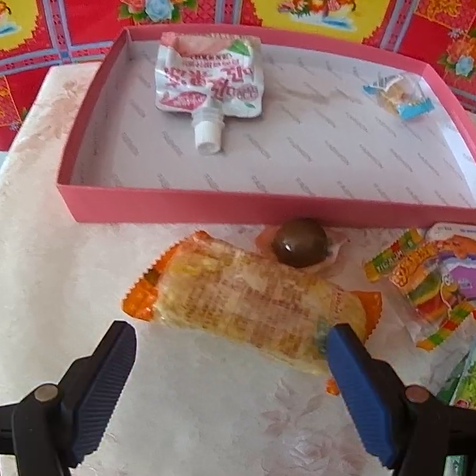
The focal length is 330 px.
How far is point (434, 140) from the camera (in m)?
0.223
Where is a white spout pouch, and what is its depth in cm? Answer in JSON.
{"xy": [208, 82], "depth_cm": 18.5}
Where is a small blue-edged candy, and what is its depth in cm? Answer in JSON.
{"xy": [398, 96], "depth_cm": 20.8}
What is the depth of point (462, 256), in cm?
15.3
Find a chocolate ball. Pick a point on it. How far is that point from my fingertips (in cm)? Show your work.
Where the fingertips would meet: at (228, 324), depth: about 13.1 cm
Chocolate ball: at (299, 243), depth: about 15.0 cm
Ahead = object depth - fingertip depth = 15.0 - 13.1 = 1.9 cm
Right of the fingertips: about 3.3 cm
Down from the fingertips: about -3.3 cm
Distance = sqrt(ahead^2 + right^2 + down^2) = sqrt(1.9^2 + 3.3^2 + (-3.3)^2) = 5.0 cm
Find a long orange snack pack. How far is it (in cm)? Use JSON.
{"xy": [259, 304], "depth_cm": 12.6}
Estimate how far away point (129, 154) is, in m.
0.185
